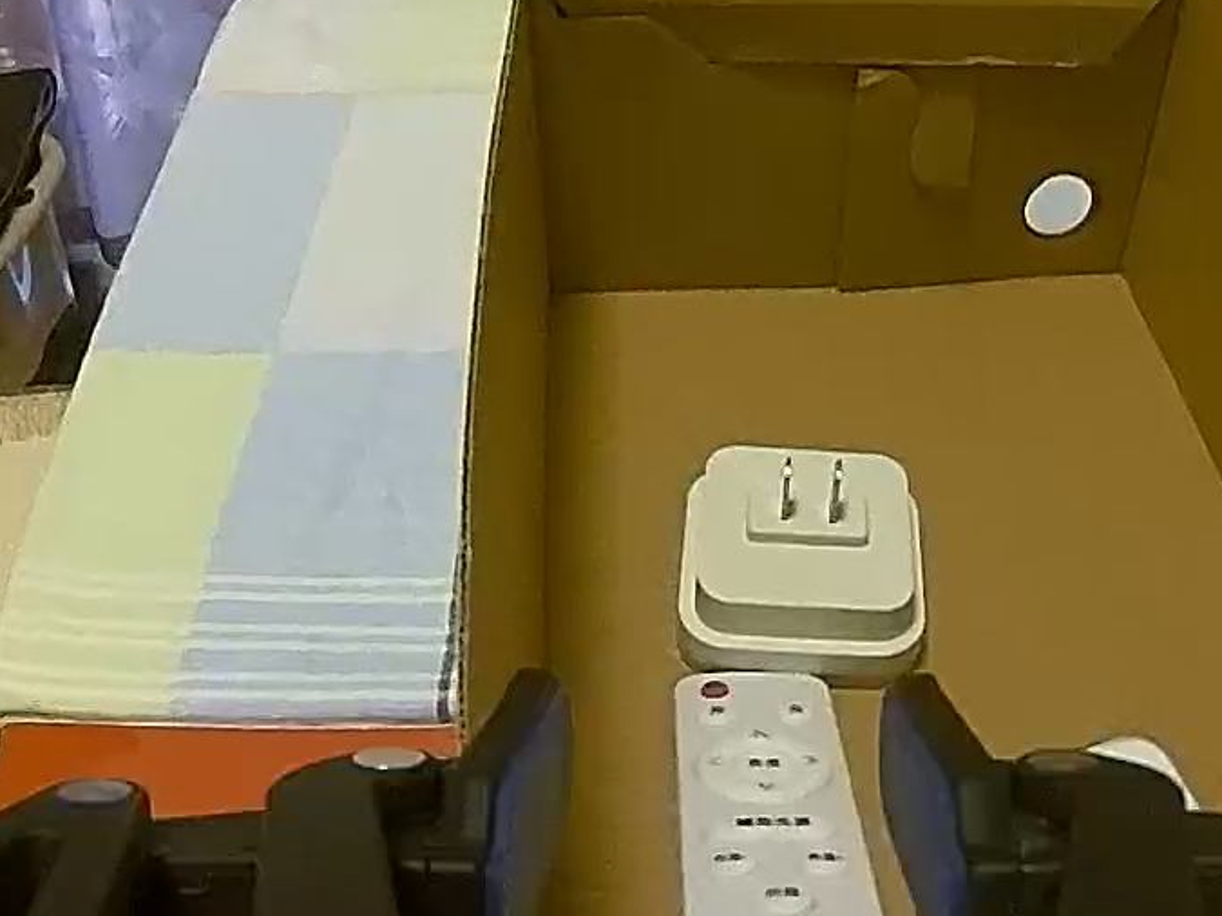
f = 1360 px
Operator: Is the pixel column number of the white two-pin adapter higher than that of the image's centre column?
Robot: yes
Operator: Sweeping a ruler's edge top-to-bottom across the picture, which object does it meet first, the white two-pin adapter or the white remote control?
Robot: the white two-pin adapter
